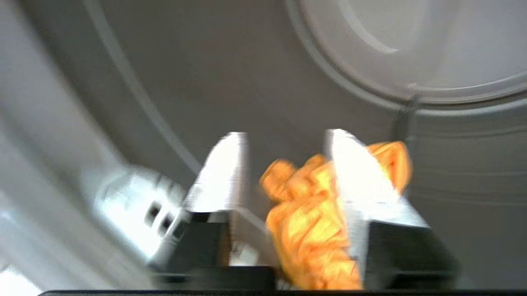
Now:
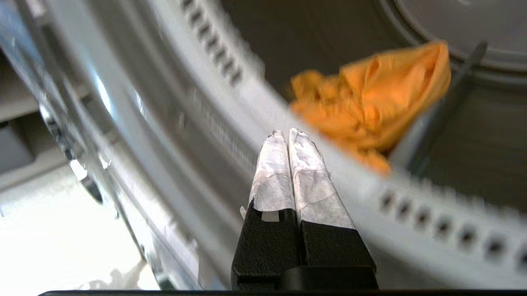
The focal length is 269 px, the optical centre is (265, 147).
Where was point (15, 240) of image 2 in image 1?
out of view
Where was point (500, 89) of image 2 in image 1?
[440, 124]
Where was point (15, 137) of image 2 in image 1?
out of view
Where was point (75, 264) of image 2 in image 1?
out of view
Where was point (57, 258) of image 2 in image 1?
out of view
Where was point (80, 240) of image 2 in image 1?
out of view
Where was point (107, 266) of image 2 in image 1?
out of view
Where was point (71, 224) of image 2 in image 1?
out of view
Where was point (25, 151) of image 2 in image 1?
out of view
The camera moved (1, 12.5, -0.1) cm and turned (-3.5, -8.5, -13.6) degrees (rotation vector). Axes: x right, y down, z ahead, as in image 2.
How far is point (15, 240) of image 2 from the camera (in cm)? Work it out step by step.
Match in image 1: out of view, so can't triangulate
Estimated depth ≈ 125.1 cm
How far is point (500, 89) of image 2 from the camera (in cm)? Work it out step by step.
Match in image 1: (440, 124)
Lens distortion: small
With the camera's turn undone = (440, 124) rotated by (3.5, 8.5, 13.6) degrees = (506, 156)
Disparity in y = 156 − 89 = 67 px
Pixels from centre = 156 − 147 = 9 px
Depth = (focal length × move down − pixels from centre × move ahead) ÷ disparity = (269 × 12.5 − 9 × (-0.1)) ÷ 67 = (3362.5 − (-0.9)) ÷ 67 = 3363.4 ÷ 67 = 50.2 cm
